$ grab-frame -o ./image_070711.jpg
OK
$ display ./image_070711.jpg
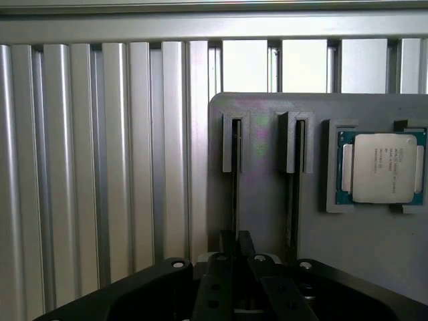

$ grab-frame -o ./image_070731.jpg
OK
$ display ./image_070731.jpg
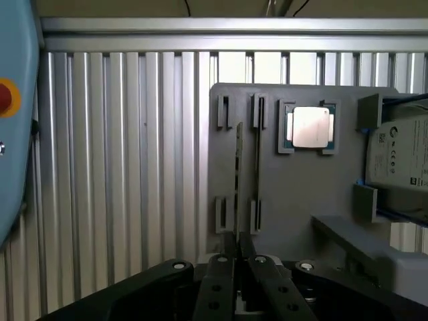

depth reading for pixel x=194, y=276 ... 0.103 meters
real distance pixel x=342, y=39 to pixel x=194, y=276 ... 0.302 meters
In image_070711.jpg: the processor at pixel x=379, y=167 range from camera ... 0.155 meters
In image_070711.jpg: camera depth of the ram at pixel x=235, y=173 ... 0.161 meters
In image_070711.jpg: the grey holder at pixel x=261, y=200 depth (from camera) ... 0.171 meters
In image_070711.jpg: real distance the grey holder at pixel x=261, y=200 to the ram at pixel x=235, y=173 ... 0.027 meters
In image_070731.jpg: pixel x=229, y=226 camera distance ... 0.288 meters
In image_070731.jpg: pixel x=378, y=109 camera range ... 0.248 meters
